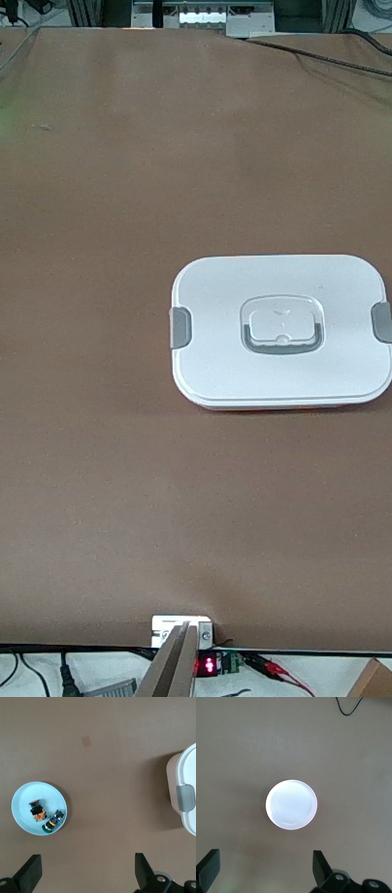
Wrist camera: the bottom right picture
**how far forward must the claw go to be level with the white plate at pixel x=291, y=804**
Roughly 0.422 m ahead of the tips.

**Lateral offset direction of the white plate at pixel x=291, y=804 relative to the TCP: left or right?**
The answer is right.

